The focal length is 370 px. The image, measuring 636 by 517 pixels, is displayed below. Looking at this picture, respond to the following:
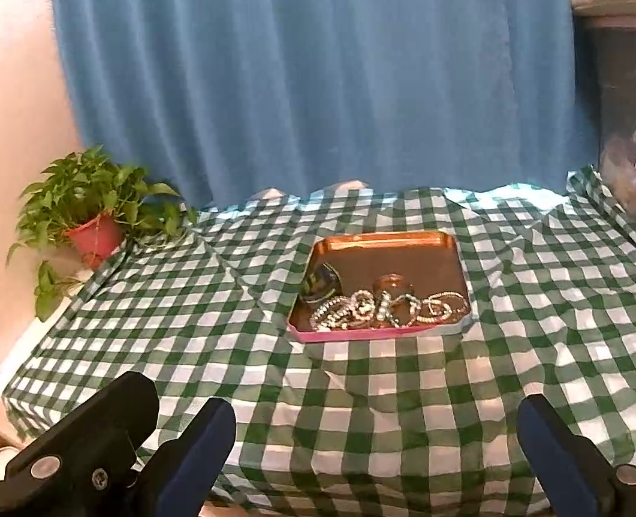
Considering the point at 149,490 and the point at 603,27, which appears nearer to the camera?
the point at 149,490

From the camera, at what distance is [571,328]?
1.277 feet

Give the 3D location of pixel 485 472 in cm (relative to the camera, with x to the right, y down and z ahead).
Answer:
(15.3, 20.1, 27.7)

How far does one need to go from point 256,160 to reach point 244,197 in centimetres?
10.3

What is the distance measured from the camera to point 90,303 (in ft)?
2.310

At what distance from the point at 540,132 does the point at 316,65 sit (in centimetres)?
49.7

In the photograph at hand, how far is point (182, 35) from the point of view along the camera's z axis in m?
0.671

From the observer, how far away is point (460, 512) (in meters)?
0.309

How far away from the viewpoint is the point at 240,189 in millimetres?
910

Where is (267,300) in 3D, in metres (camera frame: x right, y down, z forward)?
(-0.080, 0.064, 0.570)

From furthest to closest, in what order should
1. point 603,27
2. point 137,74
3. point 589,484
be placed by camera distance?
point 137,74 → point 603,27 → point 589,484

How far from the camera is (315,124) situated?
799mm

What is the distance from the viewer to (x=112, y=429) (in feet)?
0.230

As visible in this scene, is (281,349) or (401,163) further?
(401,163)

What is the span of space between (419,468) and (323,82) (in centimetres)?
74.4

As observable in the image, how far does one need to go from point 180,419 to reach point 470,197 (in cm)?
71.4

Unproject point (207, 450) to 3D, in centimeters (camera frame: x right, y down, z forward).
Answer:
(-3.3, 5.3, 9.1)

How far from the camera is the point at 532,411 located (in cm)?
9.0

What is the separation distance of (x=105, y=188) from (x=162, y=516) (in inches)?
32.38

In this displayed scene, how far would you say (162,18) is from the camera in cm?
67.4

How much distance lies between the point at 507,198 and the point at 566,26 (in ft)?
1.363

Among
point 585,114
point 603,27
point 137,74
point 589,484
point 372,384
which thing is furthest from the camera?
point 137,74

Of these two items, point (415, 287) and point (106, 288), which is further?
point (106, 288)
